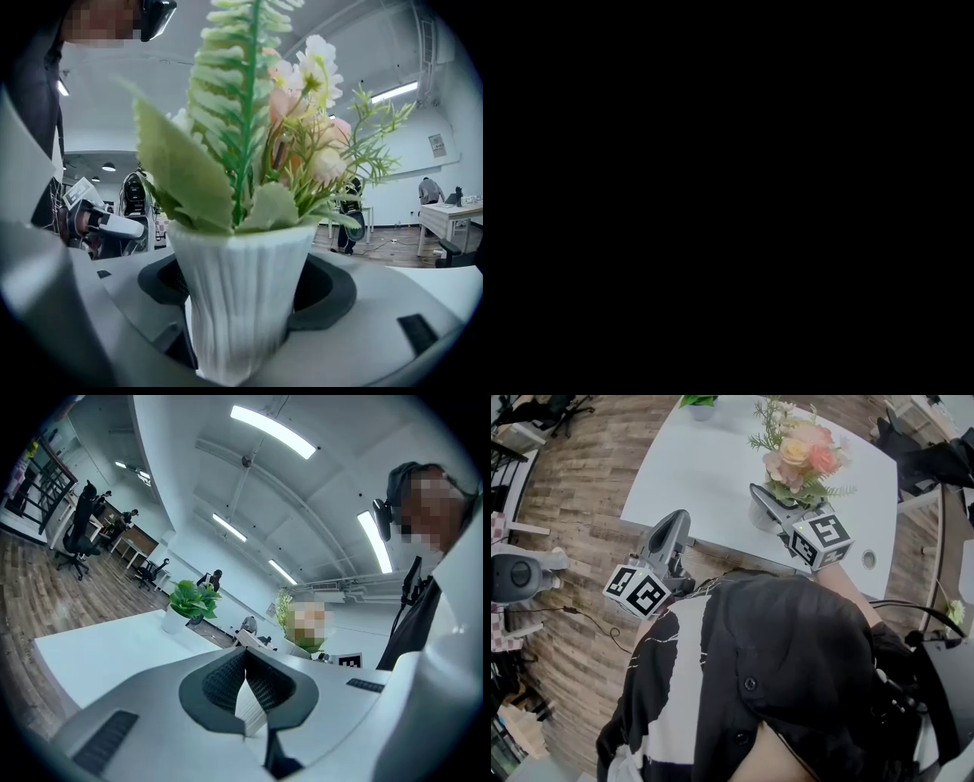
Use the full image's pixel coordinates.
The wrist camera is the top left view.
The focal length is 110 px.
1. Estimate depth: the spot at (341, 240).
around 170 centimeters
